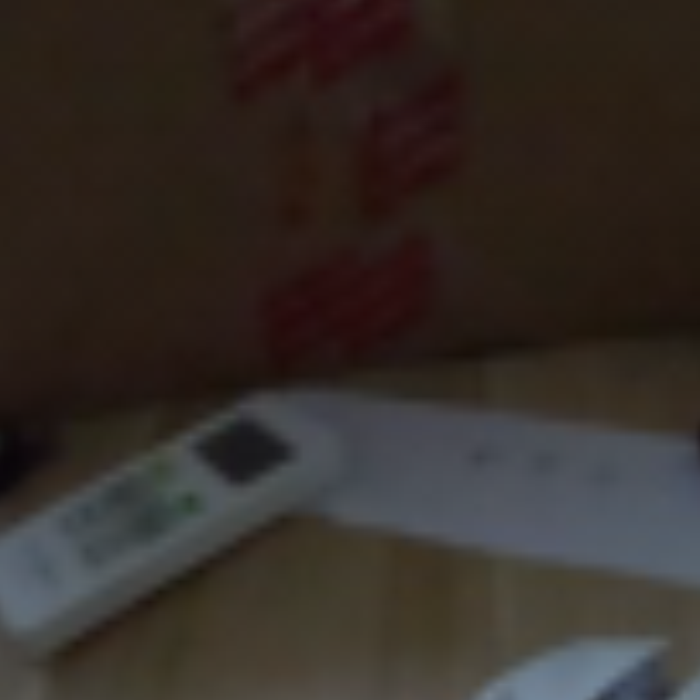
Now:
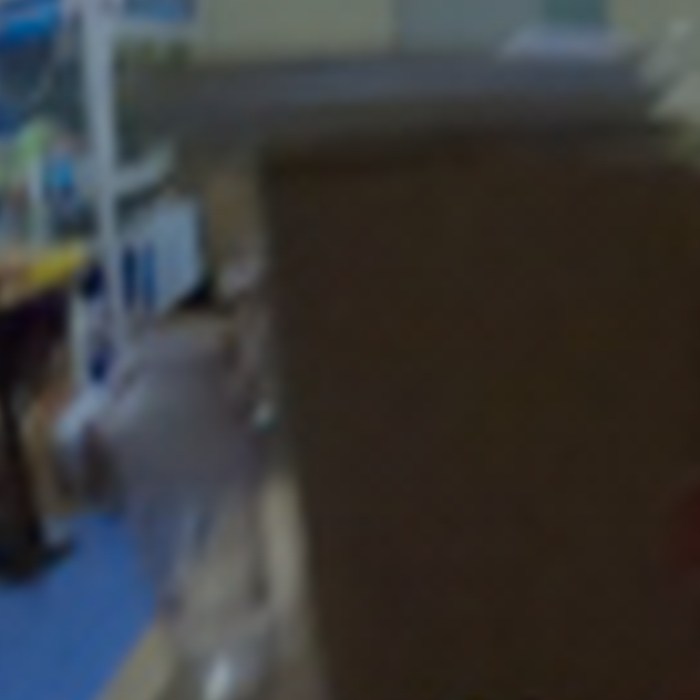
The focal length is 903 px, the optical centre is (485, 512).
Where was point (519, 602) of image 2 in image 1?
[72, 165]
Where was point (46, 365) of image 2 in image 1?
out of view
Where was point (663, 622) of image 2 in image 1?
[243, 170]
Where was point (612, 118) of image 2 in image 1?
out of view
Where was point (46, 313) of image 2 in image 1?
out of view
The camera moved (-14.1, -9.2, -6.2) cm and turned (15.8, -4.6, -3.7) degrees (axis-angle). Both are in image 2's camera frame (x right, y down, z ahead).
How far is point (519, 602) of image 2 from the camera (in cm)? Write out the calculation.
In image 1: (72, 165)
Lens distortion: too large to triangulate
Depth ≈ 39.9 cm
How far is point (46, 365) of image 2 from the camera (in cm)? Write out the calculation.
In image 1: out of view, so can't triangulate
Depth ≈ 283.6 cm
